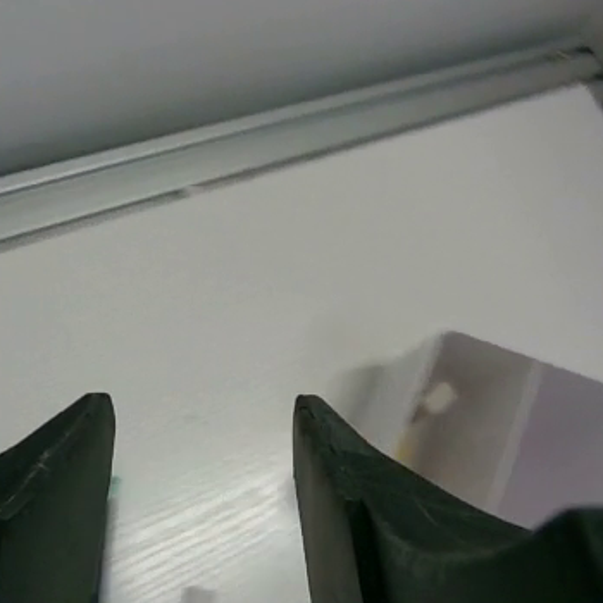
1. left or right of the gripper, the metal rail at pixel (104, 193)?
left
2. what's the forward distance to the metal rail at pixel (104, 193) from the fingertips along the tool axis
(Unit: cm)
25.3 centimetres
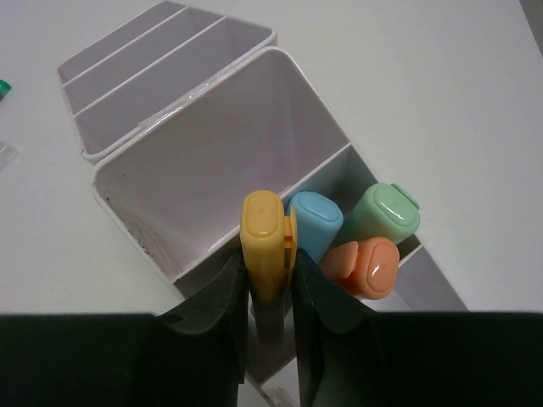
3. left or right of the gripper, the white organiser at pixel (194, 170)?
left
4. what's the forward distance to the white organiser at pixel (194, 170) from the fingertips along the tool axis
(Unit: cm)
3.9 centimetres
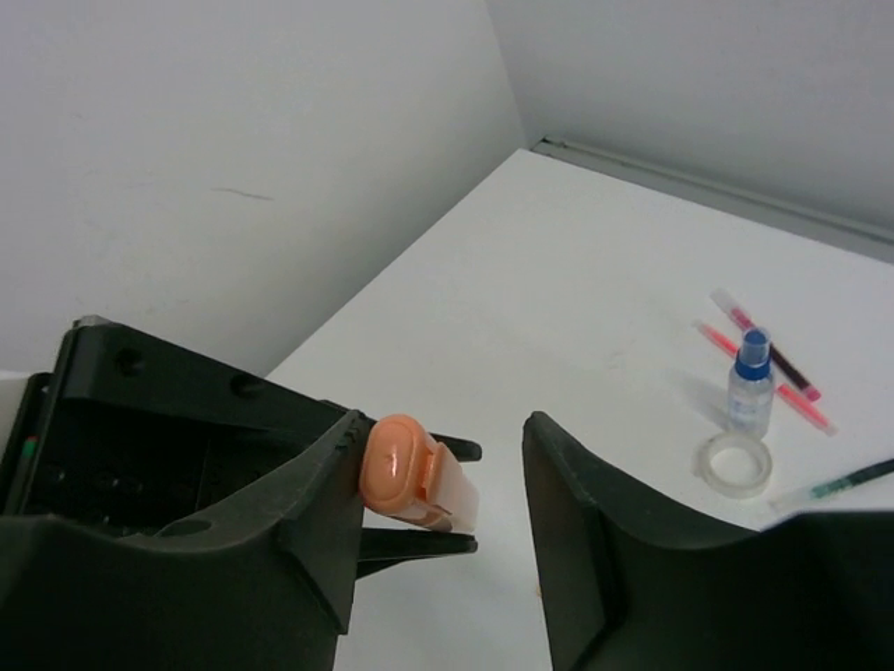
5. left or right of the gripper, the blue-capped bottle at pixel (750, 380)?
right
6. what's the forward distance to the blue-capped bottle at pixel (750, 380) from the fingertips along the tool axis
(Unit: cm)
15.4 centimetres
